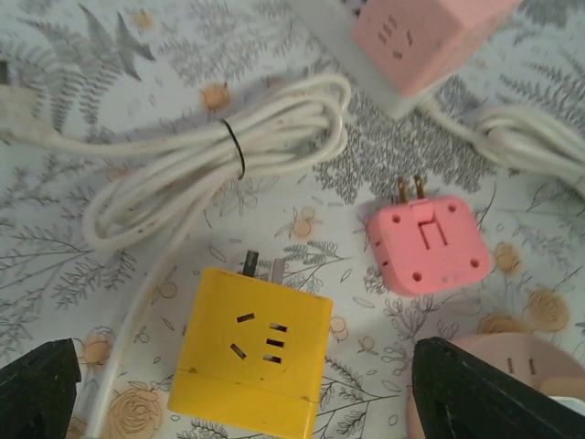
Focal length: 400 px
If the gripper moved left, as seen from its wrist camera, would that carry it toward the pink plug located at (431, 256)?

No.

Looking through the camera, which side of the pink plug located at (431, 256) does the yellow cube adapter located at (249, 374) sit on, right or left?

Left.

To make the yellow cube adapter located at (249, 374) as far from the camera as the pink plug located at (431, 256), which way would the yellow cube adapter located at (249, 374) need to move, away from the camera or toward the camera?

Away from the camera.

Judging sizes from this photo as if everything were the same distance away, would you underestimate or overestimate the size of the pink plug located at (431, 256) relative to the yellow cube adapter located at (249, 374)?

Underestimate.

